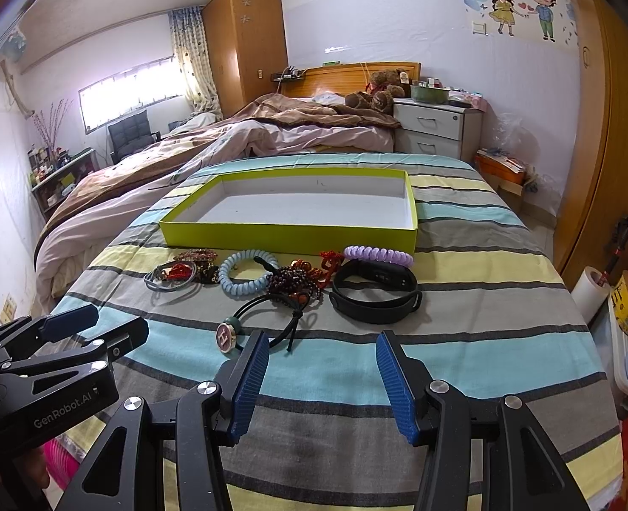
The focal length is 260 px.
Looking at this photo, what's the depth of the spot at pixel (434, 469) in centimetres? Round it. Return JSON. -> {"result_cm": 4}
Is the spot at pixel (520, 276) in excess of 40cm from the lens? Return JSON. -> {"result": false}
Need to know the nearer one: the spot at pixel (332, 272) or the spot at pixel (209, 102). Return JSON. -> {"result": "spot at pixel (332, 272)"}
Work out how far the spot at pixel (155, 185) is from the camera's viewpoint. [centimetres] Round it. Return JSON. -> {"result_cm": 67}
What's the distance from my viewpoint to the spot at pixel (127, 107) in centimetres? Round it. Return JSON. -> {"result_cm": 196}
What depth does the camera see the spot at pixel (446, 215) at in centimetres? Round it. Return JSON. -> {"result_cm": 28}
